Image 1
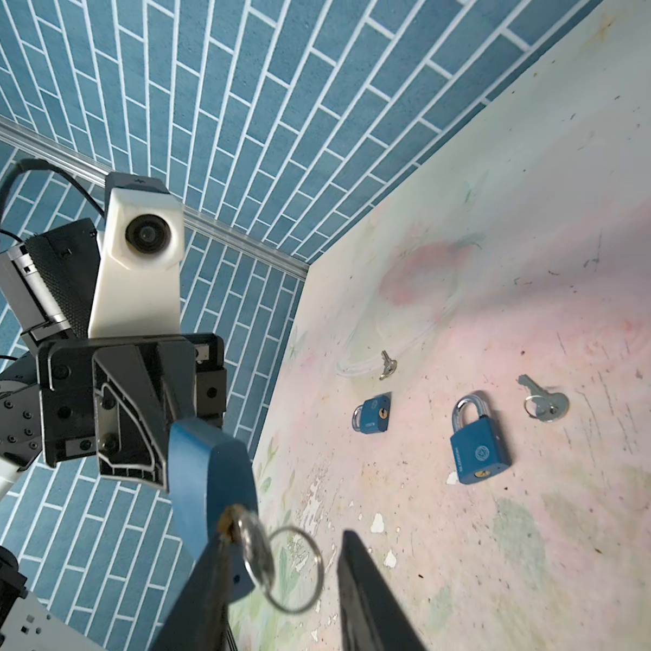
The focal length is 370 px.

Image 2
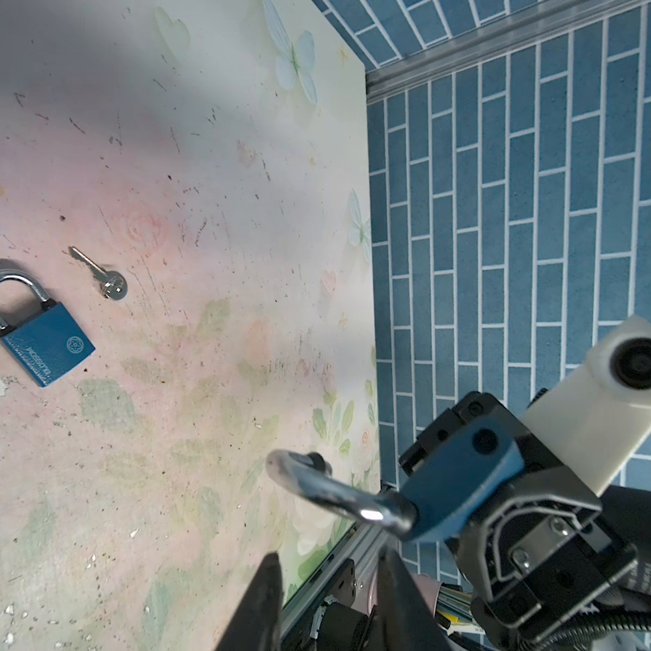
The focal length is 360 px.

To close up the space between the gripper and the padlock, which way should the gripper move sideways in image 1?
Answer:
Right.
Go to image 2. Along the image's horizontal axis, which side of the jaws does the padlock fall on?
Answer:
Left.
